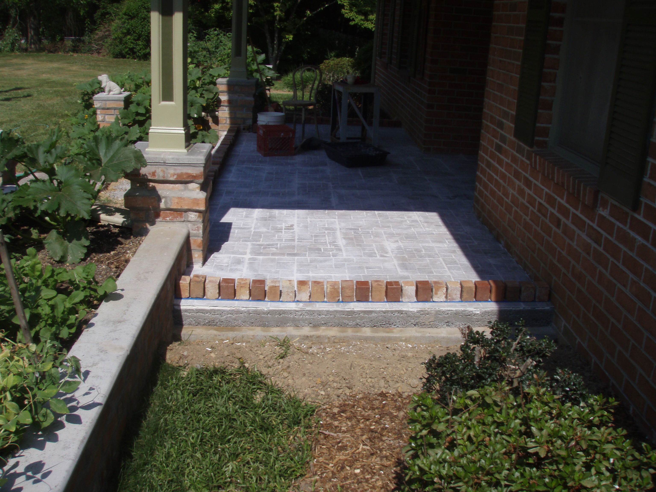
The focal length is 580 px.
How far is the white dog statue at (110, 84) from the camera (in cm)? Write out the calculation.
Endpoints: (104, 74), (114, 94)
True span: about 29.8 cm
Apparent span = sqrt((114 - 104)^2 + (94 - 74)^2) = 22 px
Distance = focal length * true span / apparent span = 580 * 29.8 / 22 = 785.6 cm
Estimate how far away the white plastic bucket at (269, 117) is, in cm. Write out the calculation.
Endpoints: (257, 118), (284, 118)
True span: about 36.2 cm
Apparent span = 284 - 257 = 27 px
Distance = focal length * true span / apparent span = 580 * 36.2 / 27 = 777.6 cm
